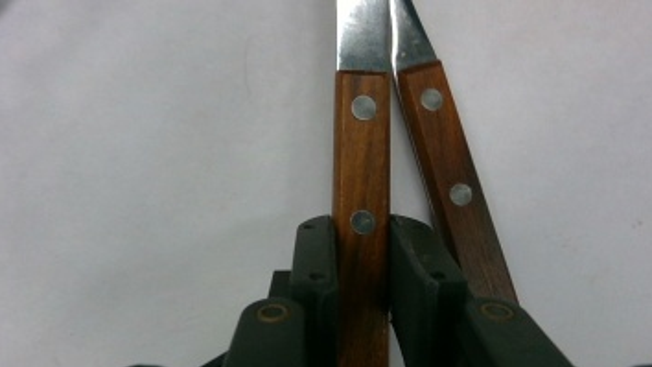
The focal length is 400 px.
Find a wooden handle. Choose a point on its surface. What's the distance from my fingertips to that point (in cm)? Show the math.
Where the fingertips would meet: at (361, 248), depth ~ 11.4 cm
Wooden handle: at (461, 216), depth ~ 10.9 cm
Forward = object depth - fingertip depth = 10.9 - 11.4 = -0.5 cm
Right of the fingertips ~ 2.7 cm
Down from the fingertips ~ -0.9 cm
Straight-line distance = sqrt(forward**2 + right**2 + down**2) = sqrt((-0.5)**2 + 2.7**2 + (-0.9)**2) = 2.9 cm
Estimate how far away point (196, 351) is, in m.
0.12
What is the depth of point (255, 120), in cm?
11.6
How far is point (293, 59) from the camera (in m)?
0.12
